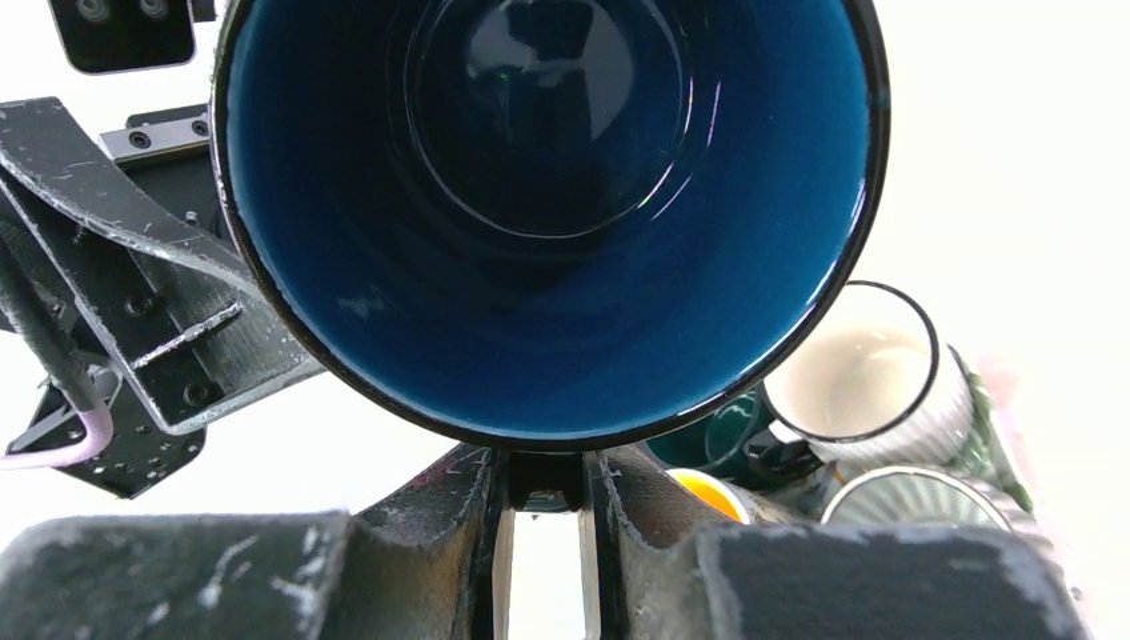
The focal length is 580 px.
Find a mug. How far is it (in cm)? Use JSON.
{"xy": [869, 394], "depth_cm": 33.0}
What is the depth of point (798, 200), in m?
0.10
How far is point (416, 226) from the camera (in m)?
0.13
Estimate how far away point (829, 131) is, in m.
0.09
